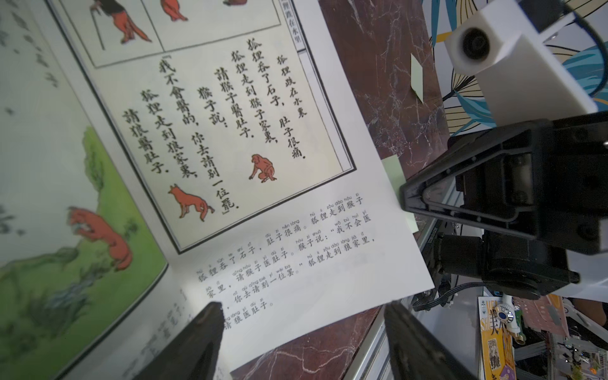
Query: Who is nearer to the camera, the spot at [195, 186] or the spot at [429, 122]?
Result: spot at [195, 186]
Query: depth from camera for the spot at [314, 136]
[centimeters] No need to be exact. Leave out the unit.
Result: 15
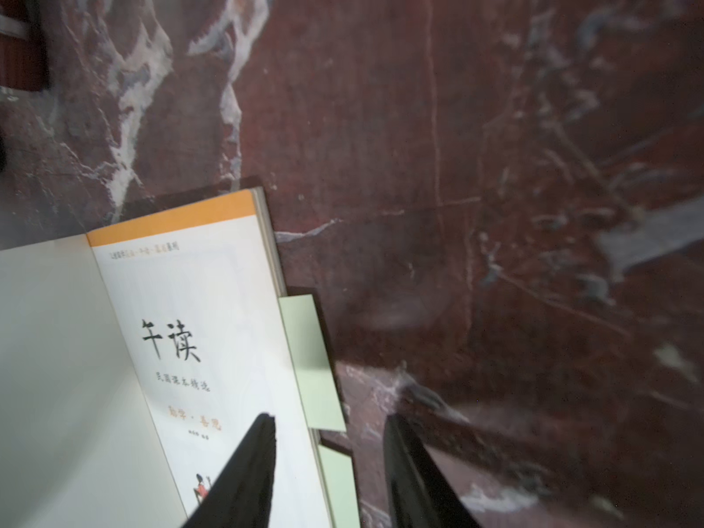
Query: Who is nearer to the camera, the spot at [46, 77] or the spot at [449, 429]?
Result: spot at [449, 429]
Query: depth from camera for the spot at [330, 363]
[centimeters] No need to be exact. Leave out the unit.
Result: 11
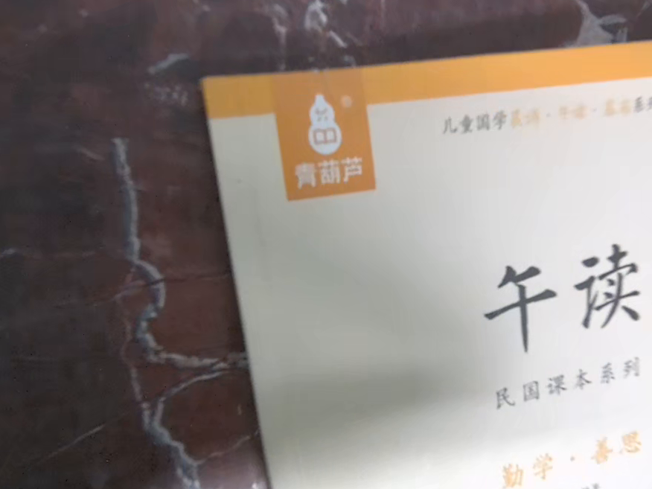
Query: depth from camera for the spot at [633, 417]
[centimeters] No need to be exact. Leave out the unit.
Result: 14
